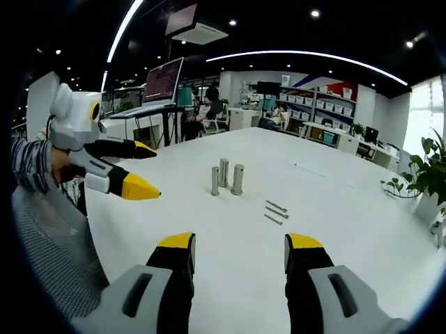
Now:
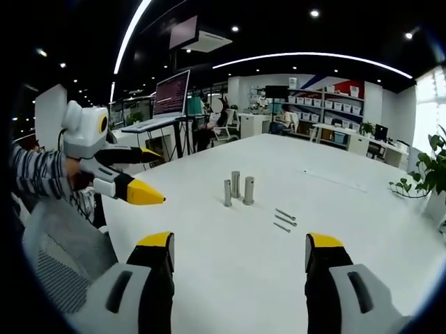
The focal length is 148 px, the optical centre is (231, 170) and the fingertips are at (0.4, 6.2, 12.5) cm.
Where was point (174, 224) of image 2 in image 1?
[164, 216]
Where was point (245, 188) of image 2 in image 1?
[234, 177]
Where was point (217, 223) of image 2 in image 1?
[203, 213]
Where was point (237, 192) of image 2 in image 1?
[225, 181]
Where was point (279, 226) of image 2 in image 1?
[269, 218]
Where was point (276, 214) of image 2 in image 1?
[266, 206]
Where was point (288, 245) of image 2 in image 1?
[279, 238]
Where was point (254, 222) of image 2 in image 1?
[242, 213]
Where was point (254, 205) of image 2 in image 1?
[243, 195]
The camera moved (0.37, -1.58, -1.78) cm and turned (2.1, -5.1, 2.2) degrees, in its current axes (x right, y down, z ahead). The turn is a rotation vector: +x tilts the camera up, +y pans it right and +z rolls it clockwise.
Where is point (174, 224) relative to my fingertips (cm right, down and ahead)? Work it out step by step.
Match in image 1: (164, 216)
Lens distortion: too large to triangulate
Estimated depth ≈ 26.9 cm
Right of the camera ≈ -11.5 cm
Down from the camera ≈ 10.9 cm
Offset = (right, down, depth) - fingertips = (-11.5, 10.9, 26.9) - (0.4, 6.2, 12.5) = (-11.9, 4.7, 14.4) cm
Would the fingertips close on that exact spot? no
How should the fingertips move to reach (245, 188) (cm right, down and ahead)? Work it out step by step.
Match in image 1: (234, 177)
Lens distortion: small
Corrected for the turn = (234, 177) rotated by (-2.1, 5.1, -2.2) degrees = (248, 182)
Parallax in y = 182 - 188 = -6 px, too small to triangulate
Estimated depth ≈ 32.6 cm
Right of the camera = (x - centre x) · depth / focal length = (245 - 231) · 32.6 / 148 = 3.1 cm
Down from the camera = (y - centre y) · depth / focal length = (188 - 170) · 32.6 / 148 = 4.0 cm
Offset = (right, down, depth) - fingertips = (3.1, 4.0, 32.6) - (0.4, 6.2, 12.5) = (2.7, -2.2, 20.1) cm
Would the fingertips close on that exact spot? no
